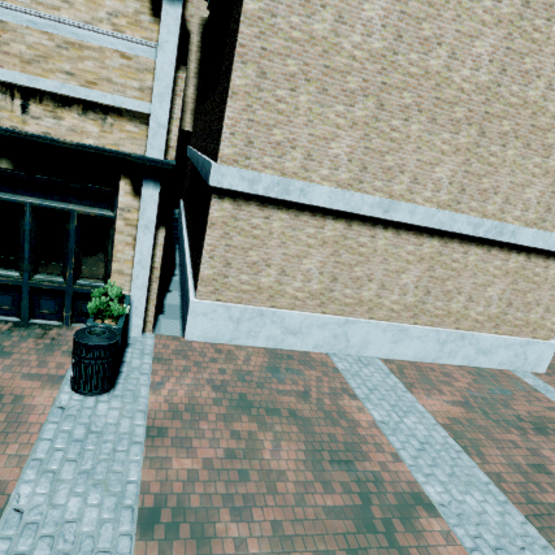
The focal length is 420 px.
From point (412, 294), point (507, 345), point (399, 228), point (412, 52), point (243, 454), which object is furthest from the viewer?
point (507, 345)

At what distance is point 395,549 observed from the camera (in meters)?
4.63

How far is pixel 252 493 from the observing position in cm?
495

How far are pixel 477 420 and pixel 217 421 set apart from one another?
499 cm

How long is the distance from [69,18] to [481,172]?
8031mm

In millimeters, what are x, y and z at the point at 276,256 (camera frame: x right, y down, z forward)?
(-35, -401, 8409)

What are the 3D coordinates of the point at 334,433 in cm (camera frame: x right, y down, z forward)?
(89, 246, 646)

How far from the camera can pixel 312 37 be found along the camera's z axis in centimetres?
732

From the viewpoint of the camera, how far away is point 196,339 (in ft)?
27.8

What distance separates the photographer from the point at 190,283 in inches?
359

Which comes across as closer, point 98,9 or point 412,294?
point 98,9

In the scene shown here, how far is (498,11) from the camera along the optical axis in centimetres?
792

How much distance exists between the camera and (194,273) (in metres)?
9.27

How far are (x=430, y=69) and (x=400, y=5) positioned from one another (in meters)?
1.22

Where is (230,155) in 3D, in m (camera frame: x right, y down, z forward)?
(-0.86, -2.20, 7.60)

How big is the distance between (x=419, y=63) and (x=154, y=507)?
8329mm

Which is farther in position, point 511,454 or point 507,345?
point 507,345

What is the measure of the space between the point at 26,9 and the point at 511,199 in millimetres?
9599

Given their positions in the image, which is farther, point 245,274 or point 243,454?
point 245,274

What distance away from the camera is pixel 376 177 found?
837cm

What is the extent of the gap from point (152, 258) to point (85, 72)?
3.29 meters

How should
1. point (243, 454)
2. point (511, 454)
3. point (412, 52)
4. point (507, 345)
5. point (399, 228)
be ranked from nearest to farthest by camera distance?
point (243, 454), point (511, 454), point (412, 52), point (399, 228), point (507, 345)

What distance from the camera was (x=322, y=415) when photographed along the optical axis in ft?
22.5
